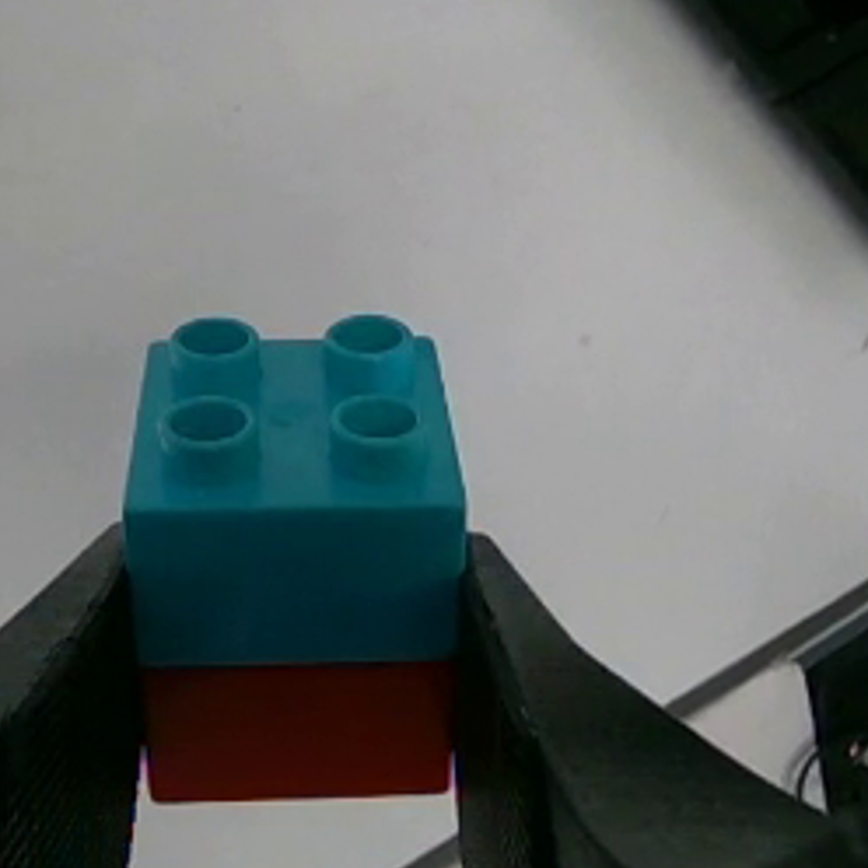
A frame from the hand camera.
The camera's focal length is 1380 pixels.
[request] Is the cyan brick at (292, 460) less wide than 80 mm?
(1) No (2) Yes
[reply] 2
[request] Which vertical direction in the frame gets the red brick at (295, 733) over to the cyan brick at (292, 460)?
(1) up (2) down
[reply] 1
